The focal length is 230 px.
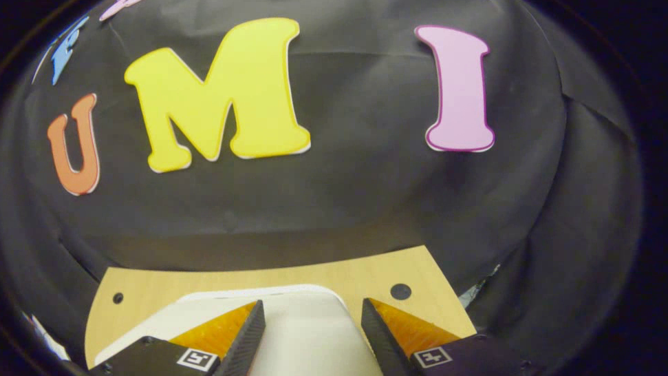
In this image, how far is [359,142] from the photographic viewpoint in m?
0.384

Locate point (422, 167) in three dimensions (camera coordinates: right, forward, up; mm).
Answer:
(175, 410, 48)

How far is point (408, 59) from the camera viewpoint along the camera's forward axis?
12.02 inches

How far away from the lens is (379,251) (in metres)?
0.580

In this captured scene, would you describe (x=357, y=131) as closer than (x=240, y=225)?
Yes

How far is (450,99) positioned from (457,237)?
44.8 cm

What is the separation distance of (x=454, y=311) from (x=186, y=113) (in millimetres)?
760

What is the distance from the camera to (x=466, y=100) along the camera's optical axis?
32.5 centimetres

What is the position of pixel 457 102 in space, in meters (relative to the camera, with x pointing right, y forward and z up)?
(0.228, 0.330, 0.181)

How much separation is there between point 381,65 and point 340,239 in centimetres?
42.7

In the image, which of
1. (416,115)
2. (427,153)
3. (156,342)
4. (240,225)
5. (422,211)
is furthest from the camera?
(422,211)

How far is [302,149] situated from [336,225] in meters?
0.205

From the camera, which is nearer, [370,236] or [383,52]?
[383,52]

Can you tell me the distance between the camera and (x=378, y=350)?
88mm

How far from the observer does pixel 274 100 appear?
0.333 metres

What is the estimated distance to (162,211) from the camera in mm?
397

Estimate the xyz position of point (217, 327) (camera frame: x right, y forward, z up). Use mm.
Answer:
(-65, 87, -88)

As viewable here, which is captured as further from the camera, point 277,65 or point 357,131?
point 357,131

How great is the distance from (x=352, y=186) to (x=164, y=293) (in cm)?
62.5

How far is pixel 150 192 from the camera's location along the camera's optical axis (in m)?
0.370

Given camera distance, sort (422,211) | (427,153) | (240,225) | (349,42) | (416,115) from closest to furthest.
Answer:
(349,42)
(416,115)
(427,153)
(240,225)
(422,211)

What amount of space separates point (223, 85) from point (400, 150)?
1.101 feet

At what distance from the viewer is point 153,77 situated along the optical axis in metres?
0.254
